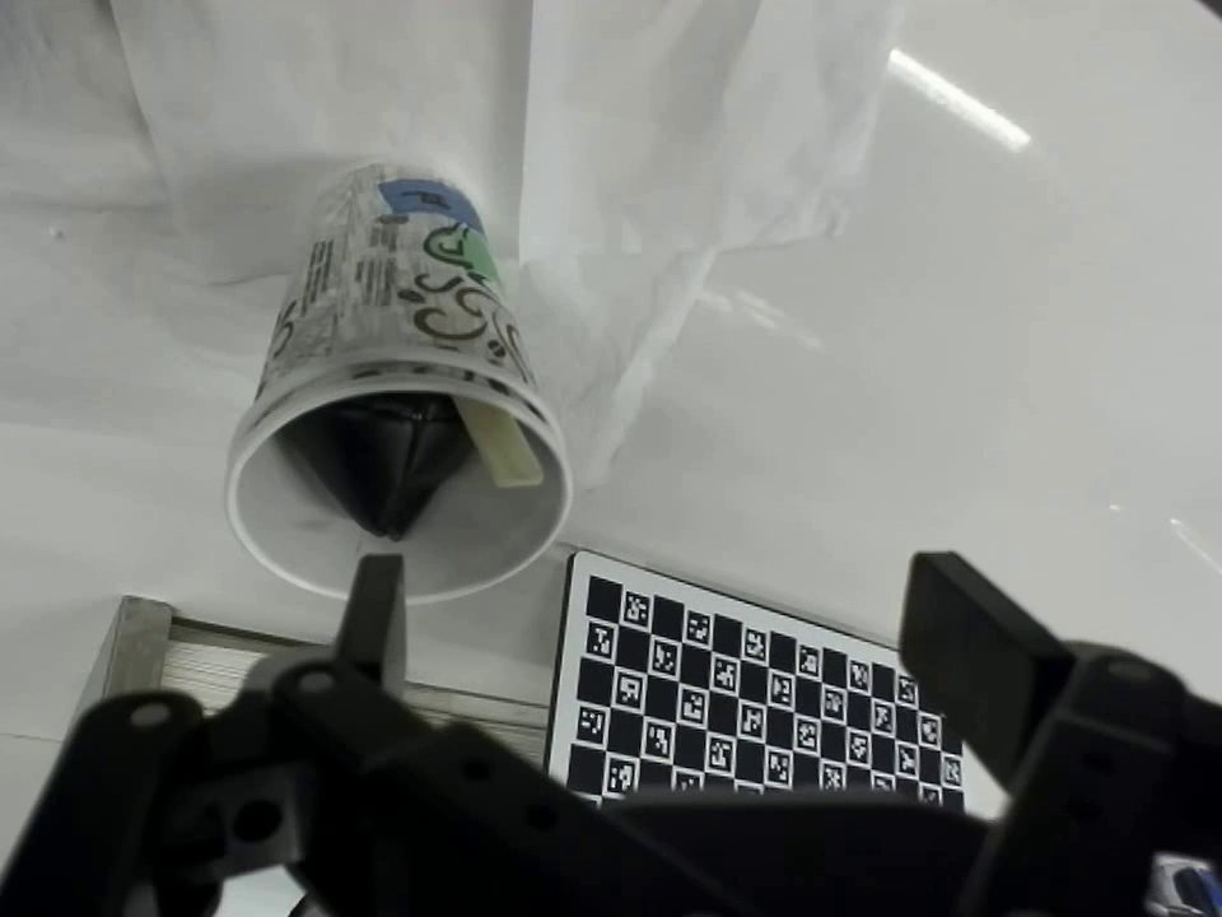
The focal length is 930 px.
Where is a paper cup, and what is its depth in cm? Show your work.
Pixel: (396, 334)
Edge pixels: (268, 346), (566, 455)
Span in pixels = sqrt((566 - 268)^2 + (455 - 346)^2) = 317 px
True span: about 8.4 cm
Distance = focal length * true span / span in pixels = 930 * 8.4 / 317 = 24.6 cm
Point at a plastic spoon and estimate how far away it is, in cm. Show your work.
Pixel: (502, 445)
Edge pixels: (476, 401), (524, 487)
Span in pixels = sqrt((524 - 476)^2 + (487 - 401)^2) = 98 px
True span: about 2.4 cm
Distance = focal length * true span / span in pixels = 930 * 2.4 / 98 = 22.8 cm
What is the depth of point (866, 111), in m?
0.305
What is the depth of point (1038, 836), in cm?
8.1
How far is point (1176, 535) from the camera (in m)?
0.507
